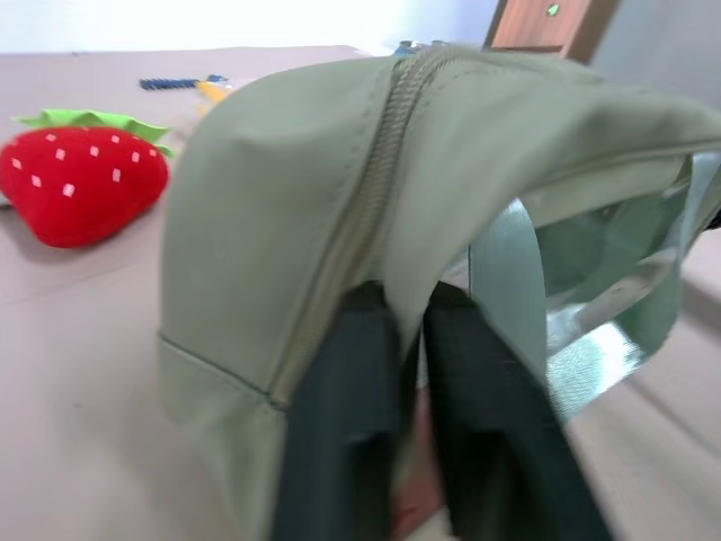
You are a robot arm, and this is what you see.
**Question:** quick q: the surface at (73,114) under 58 cm from the cam?
a: Yes
b: No
**Answer:** a: Yes

**Question:** Which is nearer to the camera, would you say: the surface at (81,487) or the surface at (89,133)?
a: the surface at (81,487)
b: the surface at (89,133)
**Answer:** a: the surface at (81,487)

**Question:** Give the depth of the surface at (316,32) relative to the camera.
a: 75 cm
b: 42 cm
c: 24 cm
**Answer:** a: 75 cm

